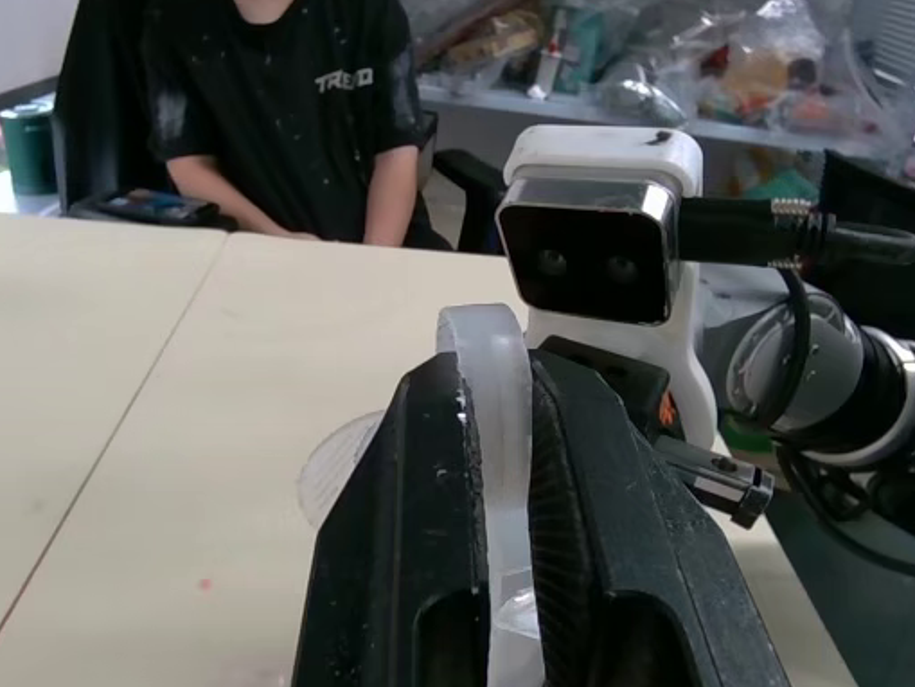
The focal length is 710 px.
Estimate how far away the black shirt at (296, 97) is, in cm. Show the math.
Actual size ≈ 38.6 cm
Edge pixels: (152, 110), (416, 88)
Size in pixels = √((416 − 152)² + (110 − 88)²) = 265 px
Depth = focal length × actual size / size in pixels = 710 × 38.6 / 265 = 103.4 cm
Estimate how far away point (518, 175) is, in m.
0.176
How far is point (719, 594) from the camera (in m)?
0.061
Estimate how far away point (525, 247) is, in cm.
17.8
